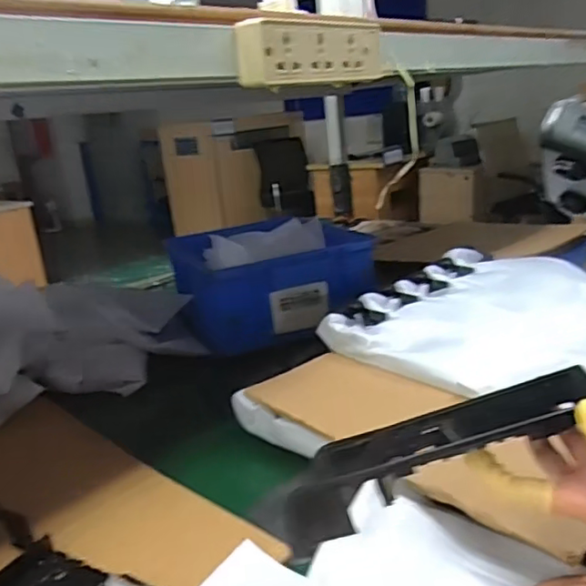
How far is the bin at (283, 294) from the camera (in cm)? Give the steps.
Edge pixels: (176, 287), (372, 248)
True size: about 37.8 cm
Apparent size = sqrt((372 - 176)^2 + (287 - 248)^2) = 200 px
Focal length: about 590 px
Depth = focal length * true size / apparent size = 590 * 37.8 / 200 = 111.5 cm
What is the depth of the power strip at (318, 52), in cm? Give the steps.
Edge pixels: (236, 52), (381, 52)
True size: about 13.4 cm
Apparent size = 381 - 236 = 145 px
Depth = focal length * true size / apparent size = 590 * 13.4 / 145 = 54.5 cm
